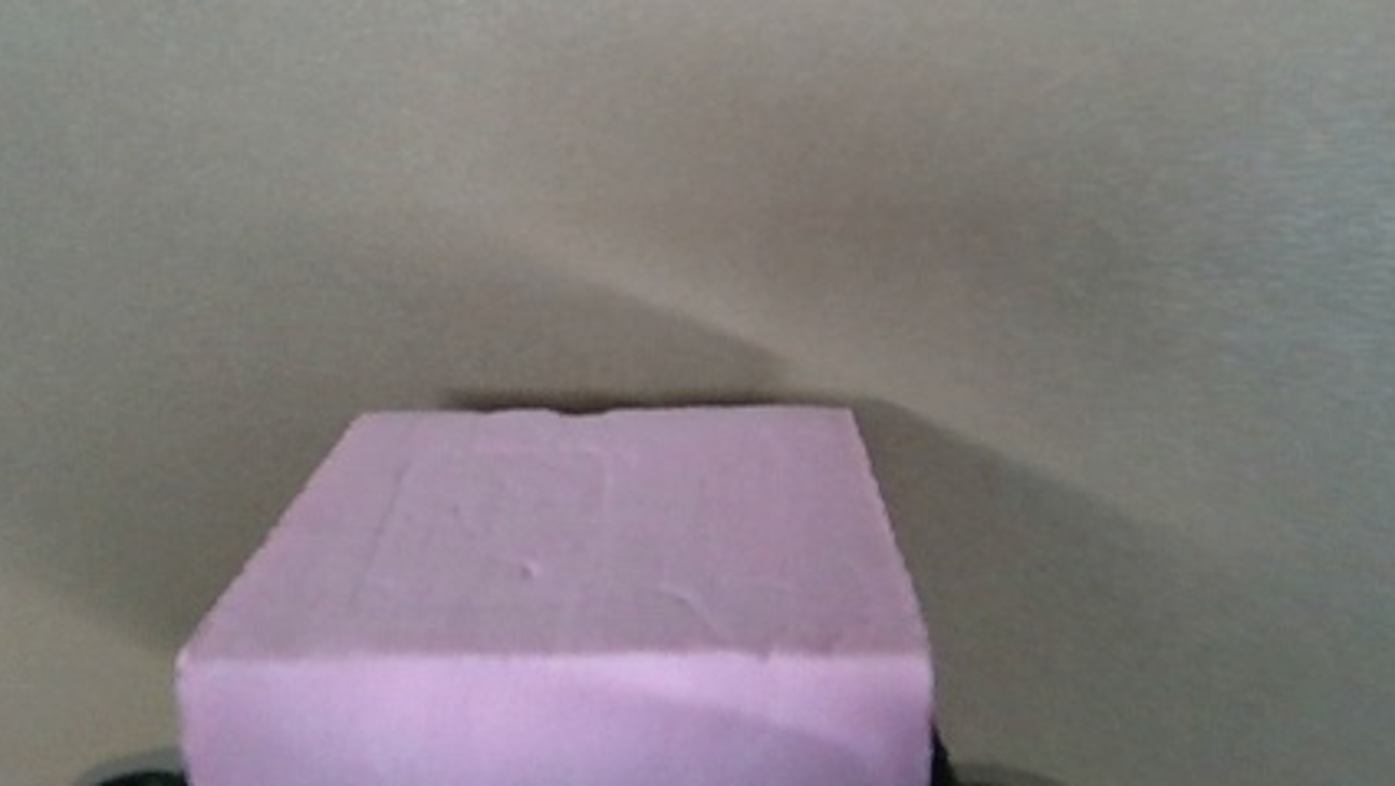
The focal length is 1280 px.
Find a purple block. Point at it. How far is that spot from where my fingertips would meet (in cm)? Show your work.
Where the fingertips would meet: pixel (595, 726), depth ≈ 16.4 cm
Purple block: pixel (557, 698), depth ≈ 10.6 cm
Forward = object depth - fingertip depth = 10.6 - 16.4 = -5.8 cm
Right of the fingertips ≈ 0.1 cm
Down from the fingertips ≈ -2.4 cm
Straight-line distance = √(forward² + right² + down²) = √((-5.8)² + 0.1² + (-2.4)²) = 6.3 cm
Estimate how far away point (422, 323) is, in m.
0.18
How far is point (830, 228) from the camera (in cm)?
16.9
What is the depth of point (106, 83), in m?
0.17
